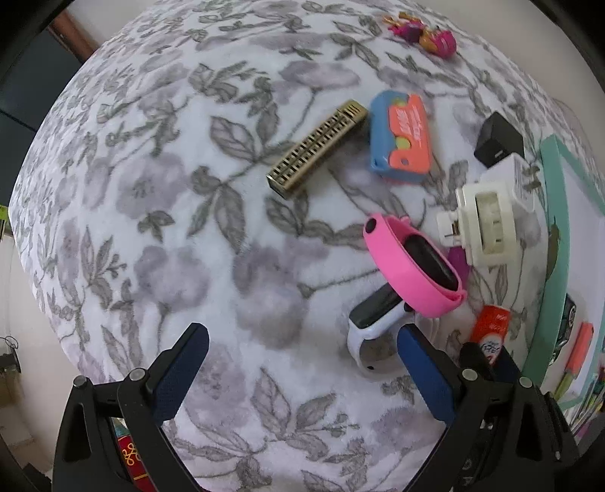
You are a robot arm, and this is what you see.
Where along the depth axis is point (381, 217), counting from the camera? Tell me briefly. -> Point (381, 217) lies at roughly 11 centimeters from the camera.
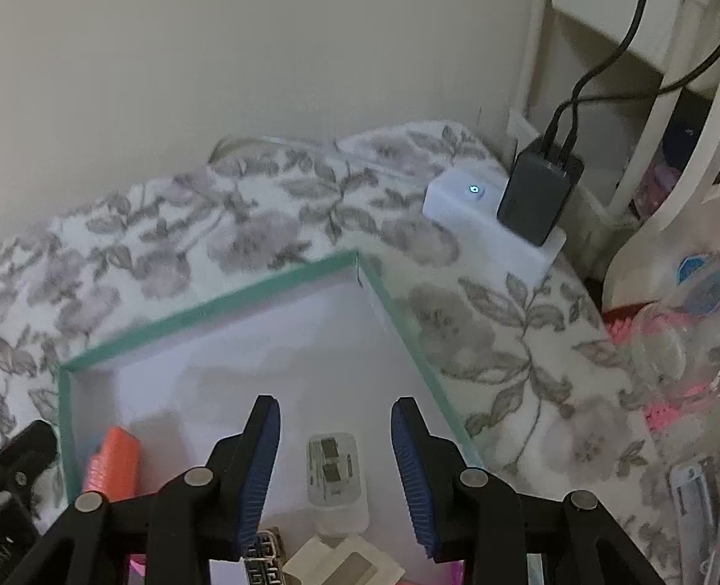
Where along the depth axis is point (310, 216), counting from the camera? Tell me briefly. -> Point (310, 216) lies at roughly 32 centimeters from the camera.
